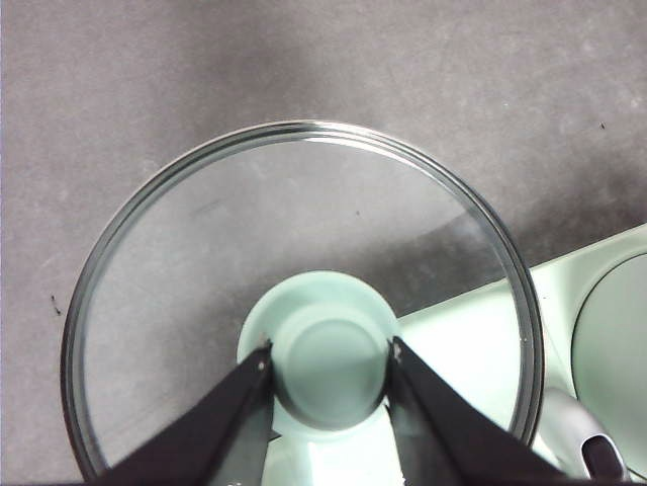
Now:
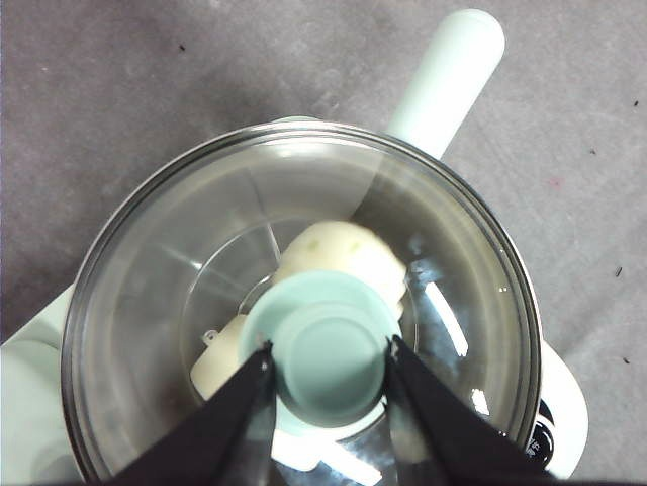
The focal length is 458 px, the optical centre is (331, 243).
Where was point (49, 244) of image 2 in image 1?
[467, 228]
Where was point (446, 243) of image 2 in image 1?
out of view
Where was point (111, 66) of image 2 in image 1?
[550, 121]
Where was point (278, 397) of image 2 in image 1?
moved
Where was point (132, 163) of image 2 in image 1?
[542, 194]
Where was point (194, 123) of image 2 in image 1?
[594, 182]
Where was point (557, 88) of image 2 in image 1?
out of view
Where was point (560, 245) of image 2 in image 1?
out of view
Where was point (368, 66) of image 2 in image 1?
out of view
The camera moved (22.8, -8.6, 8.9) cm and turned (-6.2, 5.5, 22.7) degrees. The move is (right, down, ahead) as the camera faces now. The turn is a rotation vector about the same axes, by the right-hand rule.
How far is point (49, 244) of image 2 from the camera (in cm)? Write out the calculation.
Same point in image 1: (467, 228)
Lens distortion: small
Without the rotation = (467, 228) rotated by (6.2, -5.5, -22.7) degrees = (397, 137)
Shift in x = 397 − 49 = 348 px
Pixels from centre = 397 − 331 = 66 px
Depth = (focal length × move right − pixels from centre × move ahead) / shift = (458 × 22.8 − 66 × 8.9) / 348 = (10442.4 − 587.4) / 348 = 9855 / 348 = 28.3 cm
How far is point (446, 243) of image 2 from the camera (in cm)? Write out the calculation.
Same point in image 1: out of view, so can't triangulate
Depth ≈ 17.3 cm
